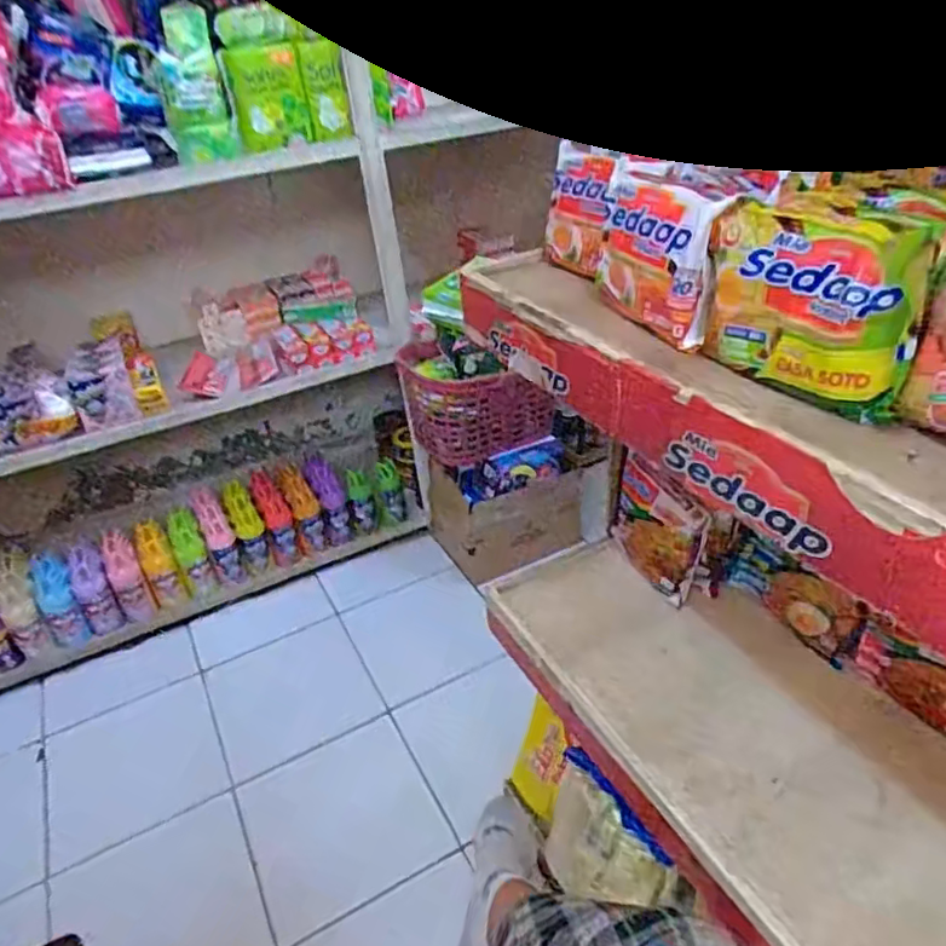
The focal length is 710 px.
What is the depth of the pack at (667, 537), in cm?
84.2
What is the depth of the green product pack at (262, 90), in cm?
131.4
